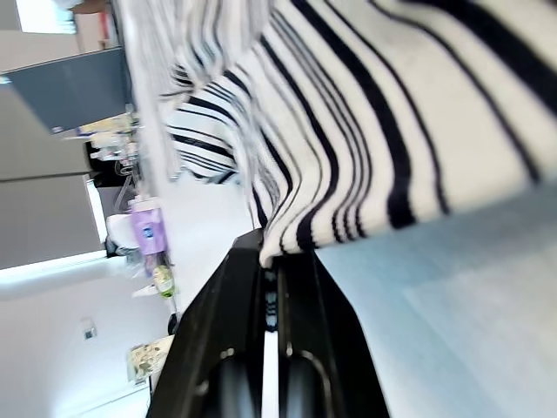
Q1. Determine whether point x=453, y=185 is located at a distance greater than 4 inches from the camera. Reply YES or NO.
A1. NO

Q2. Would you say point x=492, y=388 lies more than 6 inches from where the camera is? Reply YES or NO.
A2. NO

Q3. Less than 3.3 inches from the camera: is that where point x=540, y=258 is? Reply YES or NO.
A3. YES

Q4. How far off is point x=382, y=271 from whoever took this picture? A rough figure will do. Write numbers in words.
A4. Four inches

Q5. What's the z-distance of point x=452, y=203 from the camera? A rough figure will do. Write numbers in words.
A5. Three inches

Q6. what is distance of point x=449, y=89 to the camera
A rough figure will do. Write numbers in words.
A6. Three inches

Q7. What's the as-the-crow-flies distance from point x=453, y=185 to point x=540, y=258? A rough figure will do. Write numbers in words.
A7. One inch

